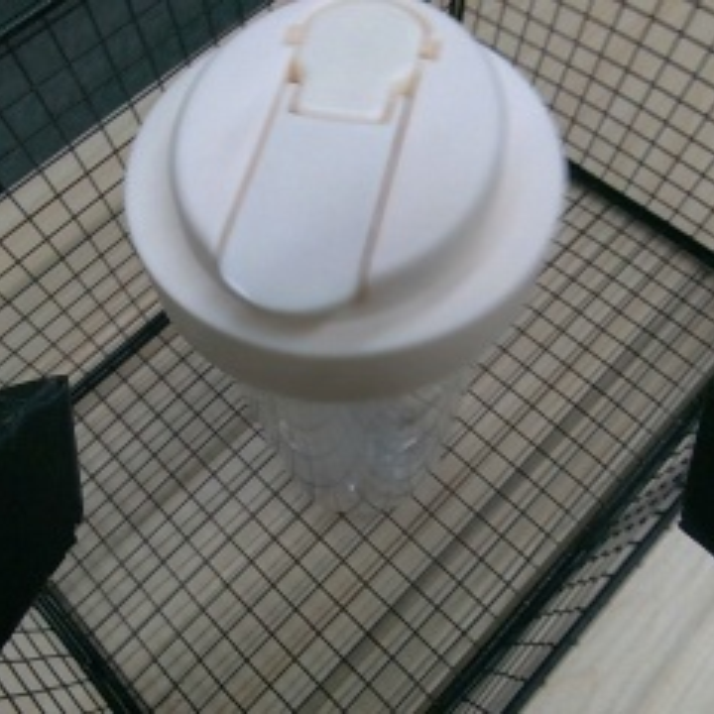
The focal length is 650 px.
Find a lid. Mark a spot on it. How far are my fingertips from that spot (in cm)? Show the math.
Where the fingertips would meet: at (379, 400), depth ≈ 11.4 cm
Lid: at (349, 171), depth ≈ 10.6 cm
Forward = object depth - fingertip depth = 10.6 - 11.4 = -0.8 cm
Right of the fingertips ≈ -0.5 cm
Down from the fingertips ≈ -3.8 cm
Total distance = √(forward² + right² + down²) = √((-0.8)² + (-0.5)² + (-3.8)²) = 3.9 cm
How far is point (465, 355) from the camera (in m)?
0.114
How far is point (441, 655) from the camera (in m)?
0.250
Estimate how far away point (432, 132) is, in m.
0.107
